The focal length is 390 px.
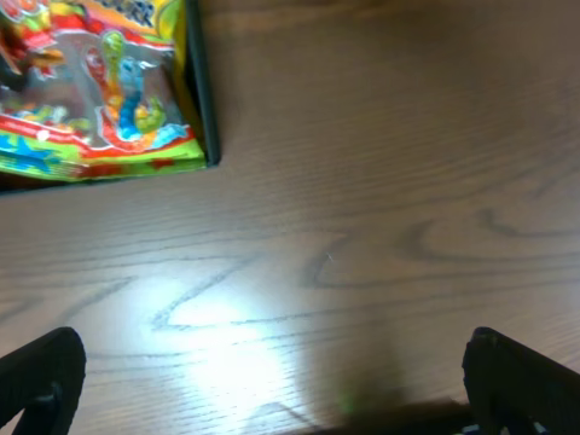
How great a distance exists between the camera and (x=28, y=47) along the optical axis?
229mm

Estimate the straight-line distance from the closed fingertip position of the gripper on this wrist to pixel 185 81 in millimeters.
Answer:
223

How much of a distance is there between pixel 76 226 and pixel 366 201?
0.251 m

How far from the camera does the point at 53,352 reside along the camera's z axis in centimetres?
8.0

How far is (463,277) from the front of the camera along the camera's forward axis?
379mm

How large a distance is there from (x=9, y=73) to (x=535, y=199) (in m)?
0.428

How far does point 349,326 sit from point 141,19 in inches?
11.88

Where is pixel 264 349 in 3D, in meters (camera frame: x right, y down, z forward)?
(-0.025, 0.124, 0.366)

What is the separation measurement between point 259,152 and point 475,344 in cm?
26.3

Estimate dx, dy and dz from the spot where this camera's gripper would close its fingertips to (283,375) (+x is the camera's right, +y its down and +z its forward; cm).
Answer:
(-0.2, 11.6, 27.8)

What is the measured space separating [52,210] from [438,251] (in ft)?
1.120

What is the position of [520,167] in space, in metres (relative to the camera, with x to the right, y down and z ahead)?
(0.210, -0.046, 0.366)

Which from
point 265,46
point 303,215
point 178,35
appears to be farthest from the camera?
point 303,215

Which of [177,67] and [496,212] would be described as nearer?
[177,67]

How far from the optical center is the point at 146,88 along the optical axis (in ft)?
0.776

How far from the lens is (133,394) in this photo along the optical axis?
35.6 centimetres

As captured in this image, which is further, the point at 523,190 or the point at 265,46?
the point at 523,190

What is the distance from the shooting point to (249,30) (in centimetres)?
31.2

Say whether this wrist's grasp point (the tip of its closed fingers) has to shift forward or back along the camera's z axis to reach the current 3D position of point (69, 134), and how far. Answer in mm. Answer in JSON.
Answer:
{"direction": "forward", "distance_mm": 135}

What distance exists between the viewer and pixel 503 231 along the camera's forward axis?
0.375 metres

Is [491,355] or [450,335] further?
[450,335]

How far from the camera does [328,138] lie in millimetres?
337

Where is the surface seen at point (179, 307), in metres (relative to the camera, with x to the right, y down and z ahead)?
(-0.099, 0.081, 0.347)

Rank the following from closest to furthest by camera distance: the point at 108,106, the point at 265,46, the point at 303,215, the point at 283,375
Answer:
1. the point at 108,106
2. the point at 265,46
3. the point at 303,215
4. the point at 283,375

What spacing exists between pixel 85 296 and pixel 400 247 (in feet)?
0.934

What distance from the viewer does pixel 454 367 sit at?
1.303 ft

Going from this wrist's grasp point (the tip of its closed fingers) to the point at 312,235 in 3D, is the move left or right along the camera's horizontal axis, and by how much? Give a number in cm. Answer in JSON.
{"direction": "right", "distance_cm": 2.4}
